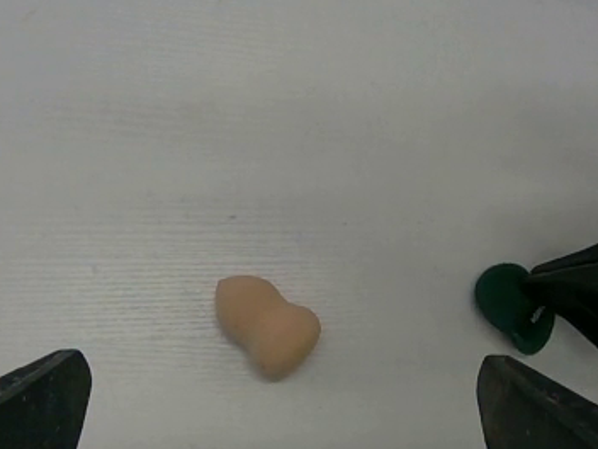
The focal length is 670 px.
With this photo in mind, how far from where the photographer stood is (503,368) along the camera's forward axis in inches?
5.21

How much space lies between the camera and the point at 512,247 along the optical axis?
36.8 centimetres

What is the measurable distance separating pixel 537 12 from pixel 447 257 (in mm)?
163

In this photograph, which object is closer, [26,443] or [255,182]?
[26,443]

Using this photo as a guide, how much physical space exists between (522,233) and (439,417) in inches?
4.45

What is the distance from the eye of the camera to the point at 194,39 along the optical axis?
37.2cm

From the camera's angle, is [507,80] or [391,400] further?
[507,80]

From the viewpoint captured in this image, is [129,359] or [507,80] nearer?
[129,359]

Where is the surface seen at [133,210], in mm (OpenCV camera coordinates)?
(-85, -7, 345)

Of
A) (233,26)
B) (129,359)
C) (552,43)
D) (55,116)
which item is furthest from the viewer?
(552,43)

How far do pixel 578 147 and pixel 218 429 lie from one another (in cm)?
25.9

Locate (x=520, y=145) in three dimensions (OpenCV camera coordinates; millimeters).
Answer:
(127, -45, 384)

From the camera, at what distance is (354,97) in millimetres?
376

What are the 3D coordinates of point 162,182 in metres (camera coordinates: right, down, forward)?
(-0.071, -0.021, 0.350)

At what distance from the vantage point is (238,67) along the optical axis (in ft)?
1.219

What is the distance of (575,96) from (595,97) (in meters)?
0.013

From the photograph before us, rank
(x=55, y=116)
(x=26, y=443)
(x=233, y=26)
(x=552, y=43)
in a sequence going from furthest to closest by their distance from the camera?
(x=552, y=43) → (x=233, y=26) → (x=55, y=116) → (x=26, y=443)

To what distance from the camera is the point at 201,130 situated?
360 millimetres

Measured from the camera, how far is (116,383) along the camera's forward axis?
32.2 centimetres

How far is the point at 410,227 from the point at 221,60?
0.137 m

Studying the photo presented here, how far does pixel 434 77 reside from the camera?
0.386 m

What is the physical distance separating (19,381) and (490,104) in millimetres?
328

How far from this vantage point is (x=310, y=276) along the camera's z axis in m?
0.349
